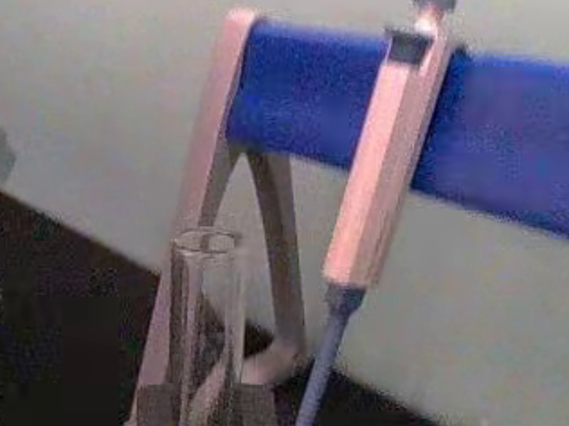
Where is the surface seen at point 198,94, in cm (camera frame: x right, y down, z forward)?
(-7.3, -10.1, 59.9)

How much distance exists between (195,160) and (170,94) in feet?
0.74

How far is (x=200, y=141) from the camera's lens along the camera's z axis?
1.358ft

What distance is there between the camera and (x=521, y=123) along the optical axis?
312 millimetres

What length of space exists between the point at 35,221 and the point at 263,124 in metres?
0.47

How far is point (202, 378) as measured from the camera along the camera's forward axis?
0.460ft

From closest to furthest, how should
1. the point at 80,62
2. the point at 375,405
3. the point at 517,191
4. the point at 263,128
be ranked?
the point at 517,191 → the point at 263,128 → the point at 375,405 → the point at 80,62

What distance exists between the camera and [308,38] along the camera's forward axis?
0.38 m

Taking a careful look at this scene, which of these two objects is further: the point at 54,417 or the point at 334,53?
the point at 54,417

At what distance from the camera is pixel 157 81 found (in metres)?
0.63

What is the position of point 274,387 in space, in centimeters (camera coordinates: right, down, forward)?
(-0.9, 12.9, 53.5)

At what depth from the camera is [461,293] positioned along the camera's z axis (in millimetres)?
485

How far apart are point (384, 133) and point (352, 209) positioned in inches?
1.43

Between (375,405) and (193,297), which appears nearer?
(193,297)

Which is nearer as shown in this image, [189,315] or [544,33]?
[189,315]

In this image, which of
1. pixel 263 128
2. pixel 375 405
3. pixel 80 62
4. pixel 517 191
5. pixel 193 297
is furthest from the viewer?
pixel 80 62

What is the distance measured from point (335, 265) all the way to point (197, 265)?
0.651 feet

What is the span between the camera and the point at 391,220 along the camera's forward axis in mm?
331

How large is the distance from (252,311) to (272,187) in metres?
0.18

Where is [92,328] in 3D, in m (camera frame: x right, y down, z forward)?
(-0.161, 0.097, 0.582)

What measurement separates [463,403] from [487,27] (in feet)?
0.81

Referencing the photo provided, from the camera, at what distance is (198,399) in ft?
0.46

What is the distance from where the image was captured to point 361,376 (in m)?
0.55
